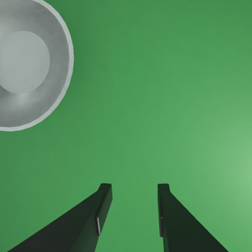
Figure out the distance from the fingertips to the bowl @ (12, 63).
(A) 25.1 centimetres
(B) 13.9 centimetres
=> (B) 13.9 centimetres
